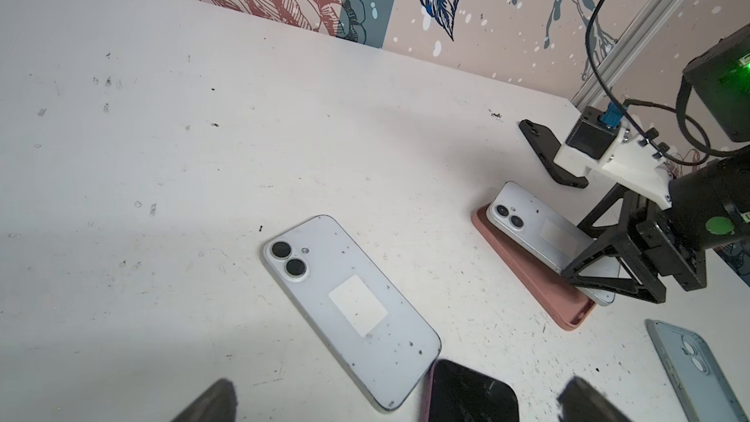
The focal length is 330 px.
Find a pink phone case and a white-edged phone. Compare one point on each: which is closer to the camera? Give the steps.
Pink phone case: pixel (569, 306), depth ≈ 34.5 cm
White-edged phone: pixel (371, 327), depth ≈ 24.5 cm
Compare the depths: 24.5 < 34.5
Closer to the camera: white-edged phone
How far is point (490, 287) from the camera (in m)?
0.328
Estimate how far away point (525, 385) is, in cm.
27.2
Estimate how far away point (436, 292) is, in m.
0.298
